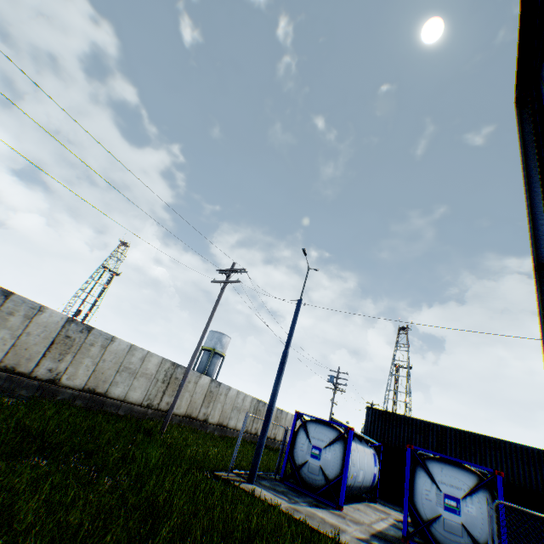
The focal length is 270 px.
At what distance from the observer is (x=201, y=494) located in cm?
649

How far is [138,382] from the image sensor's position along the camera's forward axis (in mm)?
16125

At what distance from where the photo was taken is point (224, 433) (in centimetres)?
2194

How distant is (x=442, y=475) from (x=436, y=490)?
542mm

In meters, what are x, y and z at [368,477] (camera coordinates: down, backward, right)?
(10.83, -14.35, 5.09)

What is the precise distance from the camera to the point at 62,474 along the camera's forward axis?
18.5 feet

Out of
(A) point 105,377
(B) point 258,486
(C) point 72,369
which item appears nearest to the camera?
(B) point 258,486

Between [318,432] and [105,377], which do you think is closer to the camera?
[318,432]

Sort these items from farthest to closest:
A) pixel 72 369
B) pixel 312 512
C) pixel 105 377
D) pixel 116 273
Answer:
1. pixel 116 273
2. pixel 105 377
3. pixel 72 369
4. pixel 312 512

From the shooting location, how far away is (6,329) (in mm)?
11422

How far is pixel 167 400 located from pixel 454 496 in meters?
15.5

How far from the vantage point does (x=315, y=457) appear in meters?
12.3

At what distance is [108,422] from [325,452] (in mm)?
9319

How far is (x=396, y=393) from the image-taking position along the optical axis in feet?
223

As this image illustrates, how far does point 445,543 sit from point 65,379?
1679cm

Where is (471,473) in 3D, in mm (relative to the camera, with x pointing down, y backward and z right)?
(7300, -9836, 7208)

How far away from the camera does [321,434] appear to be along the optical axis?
12750 millimetres

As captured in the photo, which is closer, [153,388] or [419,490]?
[419,490]

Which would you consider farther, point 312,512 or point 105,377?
point 105,377

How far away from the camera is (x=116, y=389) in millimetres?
15078

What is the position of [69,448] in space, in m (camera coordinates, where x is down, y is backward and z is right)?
(4.66, -7.18, -5.35)

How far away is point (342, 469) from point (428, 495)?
323cm

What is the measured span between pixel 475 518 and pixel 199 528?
9756 mm
